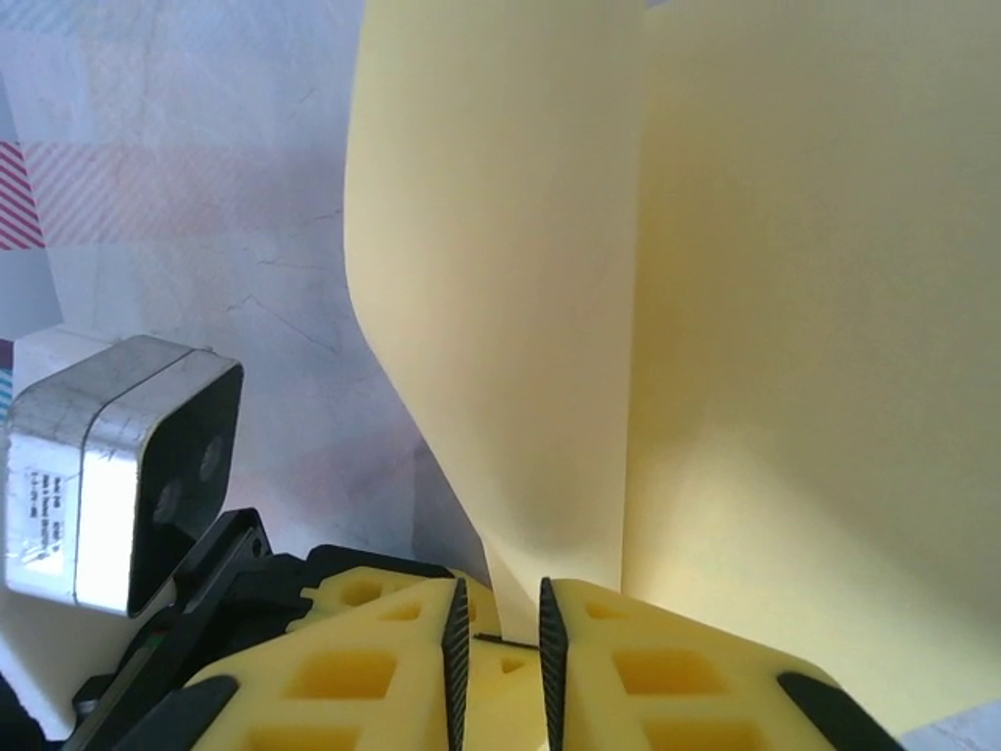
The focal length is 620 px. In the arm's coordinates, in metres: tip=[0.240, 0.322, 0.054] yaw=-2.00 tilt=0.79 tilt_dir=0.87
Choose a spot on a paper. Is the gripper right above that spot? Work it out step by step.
Paper: pixel (495, 140)
Spot straight below the gripper: (658, 508)
Error right in the image ≈ -0.025 m
Error up in the image ≈ 0.070 m
Image right, in the arm's axes = (cos(yaw), sin(yaw)) = (cos(-2.00), sin(-2.00)) = (-0.416, -0.909)
Image up, in the arm's axes = (-sin(yaw), cos(yaw)) = (0.909, -0.416)
Move = error right × image right + error up × image up = -0.025 × (-0.416, -0.909) + 0.070 × (0.909, -0.416) = (0.074, -0.006) m
Target = tip + move = (0.240, 0.322) + (0.074, -0.006) = (0.314, 0.316) m
Distance to move = √(0.074² + (-0.006)²) = 0.074 m
Lined up (within 0.02 m)? 0.074 ≥ 0.02, so no
